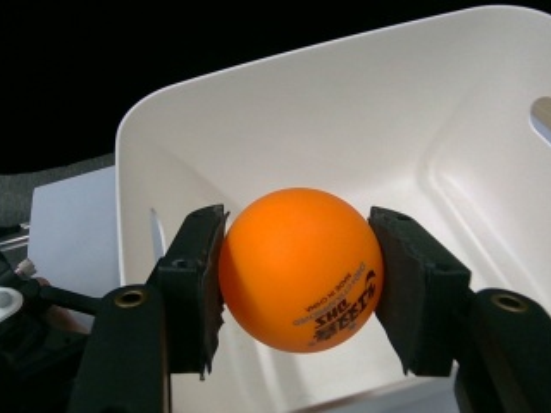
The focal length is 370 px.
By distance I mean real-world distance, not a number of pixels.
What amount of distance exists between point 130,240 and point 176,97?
9.6cm

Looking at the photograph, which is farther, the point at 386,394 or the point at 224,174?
the point at 224,174

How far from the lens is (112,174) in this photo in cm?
37.4

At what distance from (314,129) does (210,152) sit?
0.254ft

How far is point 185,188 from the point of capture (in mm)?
262

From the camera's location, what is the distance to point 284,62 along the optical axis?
228mm

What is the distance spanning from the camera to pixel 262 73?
22.8 centimetres

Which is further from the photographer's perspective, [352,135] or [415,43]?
[352,135]

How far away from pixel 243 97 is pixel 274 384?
193 millimetres

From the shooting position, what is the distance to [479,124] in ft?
0.95

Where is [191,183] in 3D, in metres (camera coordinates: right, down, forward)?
(-0.060, -0.017, 0.267)

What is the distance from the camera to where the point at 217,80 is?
0.22m

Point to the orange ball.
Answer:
(300, 267)

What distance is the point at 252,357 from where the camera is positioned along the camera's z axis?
0.26 metres

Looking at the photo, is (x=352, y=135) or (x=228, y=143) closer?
(x=228, y=143)

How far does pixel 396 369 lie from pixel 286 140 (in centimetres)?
17.5

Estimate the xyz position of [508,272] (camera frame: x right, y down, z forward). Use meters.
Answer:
(0.172, 0.049, 0.283)

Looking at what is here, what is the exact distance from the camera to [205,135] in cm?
24.5
